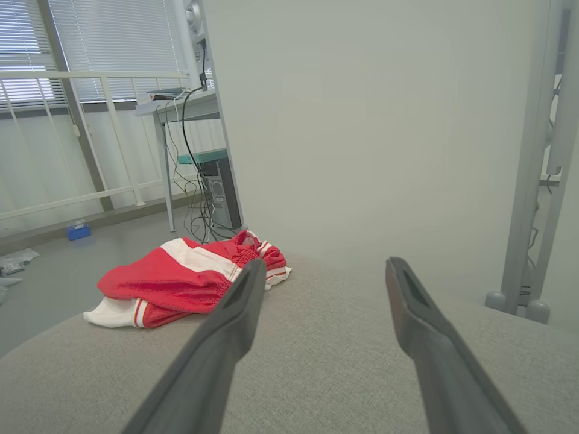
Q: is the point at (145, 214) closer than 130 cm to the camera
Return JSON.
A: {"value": false}
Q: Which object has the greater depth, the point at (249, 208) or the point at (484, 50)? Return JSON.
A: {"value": "point at (249, 208)"}
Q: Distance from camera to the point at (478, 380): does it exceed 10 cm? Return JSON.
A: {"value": false}
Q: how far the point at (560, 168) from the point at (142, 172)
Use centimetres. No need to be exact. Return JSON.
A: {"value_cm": 252}
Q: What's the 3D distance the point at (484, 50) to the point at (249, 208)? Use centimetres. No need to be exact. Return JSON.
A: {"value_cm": 87}
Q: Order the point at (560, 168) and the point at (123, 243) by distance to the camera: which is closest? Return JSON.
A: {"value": "point at (560, 168)"}
